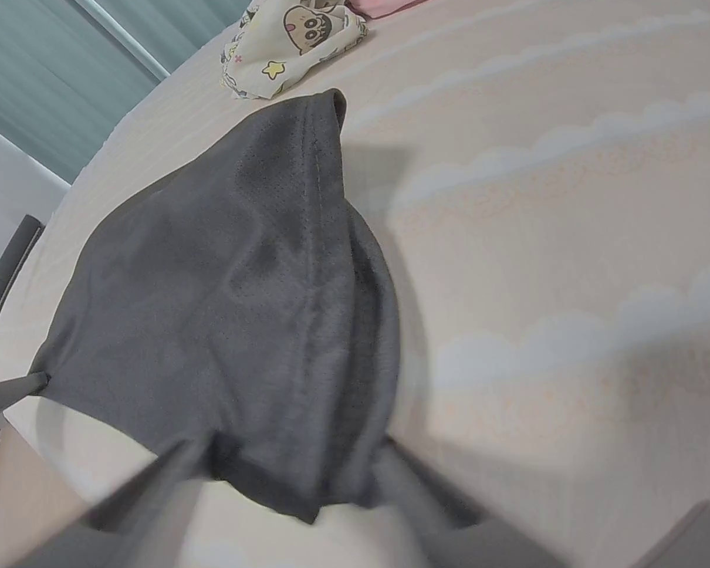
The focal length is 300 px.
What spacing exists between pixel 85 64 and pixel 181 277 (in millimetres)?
2123

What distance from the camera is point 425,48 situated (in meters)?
0.19

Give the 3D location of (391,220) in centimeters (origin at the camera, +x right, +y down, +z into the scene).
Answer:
(1.6, -2.7, 13.2)

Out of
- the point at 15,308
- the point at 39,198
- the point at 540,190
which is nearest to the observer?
the point at 540,190

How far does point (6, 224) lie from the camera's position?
134.1 cm

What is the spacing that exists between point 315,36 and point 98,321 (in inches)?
12.22

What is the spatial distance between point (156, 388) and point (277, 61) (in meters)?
0.28

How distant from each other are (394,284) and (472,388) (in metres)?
0.05

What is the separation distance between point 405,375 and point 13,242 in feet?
9.38

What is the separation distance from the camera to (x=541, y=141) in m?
0.12

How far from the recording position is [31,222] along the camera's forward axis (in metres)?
1.49

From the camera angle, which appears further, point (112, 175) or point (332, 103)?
point (112, 175)

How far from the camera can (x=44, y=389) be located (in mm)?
192

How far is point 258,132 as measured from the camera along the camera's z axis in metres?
0.13

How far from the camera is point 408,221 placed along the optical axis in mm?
129

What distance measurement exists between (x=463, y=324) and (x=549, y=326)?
27 mm

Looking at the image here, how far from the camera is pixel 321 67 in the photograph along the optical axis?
0.24 metres

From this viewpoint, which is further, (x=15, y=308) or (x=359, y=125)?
(x=15, y=308)

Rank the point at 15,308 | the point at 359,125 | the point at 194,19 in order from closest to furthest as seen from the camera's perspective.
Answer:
the point at 359,125 → the point at 15,308 → the point at 194,19

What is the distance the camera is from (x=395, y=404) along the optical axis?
107mm

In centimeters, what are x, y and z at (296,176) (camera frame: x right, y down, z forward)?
(-2.4, -4.6, 12.3)

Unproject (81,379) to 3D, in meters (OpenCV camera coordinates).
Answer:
(-0.218, 0.083, 0.178)
